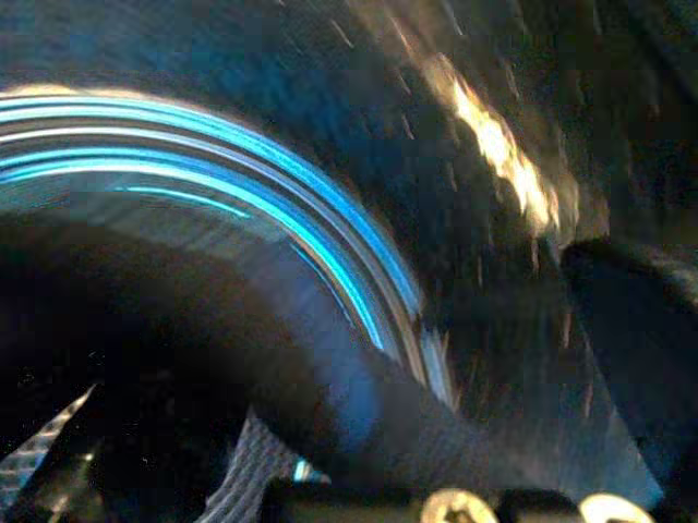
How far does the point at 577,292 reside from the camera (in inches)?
3.63

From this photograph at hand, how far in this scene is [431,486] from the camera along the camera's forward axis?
0.055 metres

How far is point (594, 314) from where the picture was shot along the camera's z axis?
0.088 metres

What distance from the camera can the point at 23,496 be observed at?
0.053 meters

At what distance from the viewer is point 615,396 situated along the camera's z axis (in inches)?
3.36

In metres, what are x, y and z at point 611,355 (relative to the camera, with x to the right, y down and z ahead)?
(0.050, 0.019, 0.084)

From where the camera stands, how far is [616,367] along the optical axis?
83 millimetres

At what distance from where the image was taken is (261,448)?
13.3 cm

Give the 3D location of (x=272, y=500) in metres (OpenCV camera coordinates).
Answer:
(-0.008, 0.025, 0.045)

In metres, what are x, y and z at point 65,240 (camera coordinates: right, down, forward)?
(-0.051, -0.003, 0.078)

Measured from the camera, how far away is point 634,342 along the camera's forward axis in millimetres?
77

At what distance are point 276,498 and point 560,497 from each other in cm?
3.1

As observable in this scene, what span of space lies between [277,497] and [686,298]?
0.064 meters

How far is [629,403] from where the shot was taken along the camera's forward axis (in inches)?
3.20

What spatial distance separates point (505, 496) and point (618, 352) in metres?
0.048
